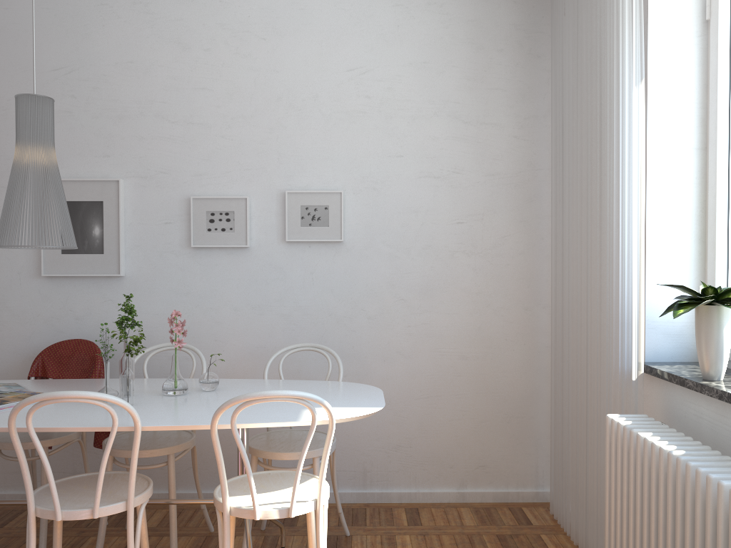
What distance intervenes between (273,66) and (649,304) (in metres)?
2.28

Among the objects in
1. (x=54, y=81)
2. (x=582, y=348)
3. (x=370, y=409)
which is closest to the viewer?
(x=370, y=409)

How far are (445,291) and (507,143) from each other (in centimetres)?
88

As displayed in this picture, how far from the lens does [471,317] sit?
349cm

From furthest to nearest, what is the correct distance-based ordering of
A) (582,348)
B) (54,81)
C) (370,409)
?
(54,81) → (582,348) → (370,409)

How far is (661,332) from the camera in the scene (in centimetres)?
239

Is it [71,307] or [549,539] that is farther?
[71,307]

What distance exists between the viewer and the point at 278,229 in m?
3.47

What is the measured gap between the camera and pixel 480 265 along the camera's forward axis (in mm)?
3480

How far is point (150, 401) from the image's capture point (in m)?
2.47

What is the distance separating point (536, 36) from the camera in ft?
11.3

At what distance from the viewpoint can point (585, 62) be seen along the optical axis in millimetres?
2764

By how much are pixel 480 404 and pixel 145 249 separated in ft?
6.64

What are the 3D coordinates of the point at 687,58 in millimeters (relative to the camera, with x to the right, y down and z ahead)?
(1204, -847, 2369)

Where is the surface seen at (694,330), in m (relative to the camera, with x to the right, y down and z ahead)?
(1.24, 0.17, 2.39)

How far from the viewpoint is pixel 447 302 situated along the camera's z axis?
3484mm

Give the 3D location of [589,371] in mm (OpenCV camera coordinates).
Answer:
(971, 375, 2745)

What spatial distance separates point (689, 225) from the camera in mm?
2384

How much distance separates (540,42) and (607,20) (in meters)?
0.96

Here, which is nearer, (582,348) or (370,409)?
(370,409)

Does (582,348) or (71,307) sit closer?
(582,348)

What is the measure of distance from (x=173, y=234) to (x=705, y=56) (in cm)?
263

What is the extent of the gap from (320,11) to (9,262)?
7.17 feet
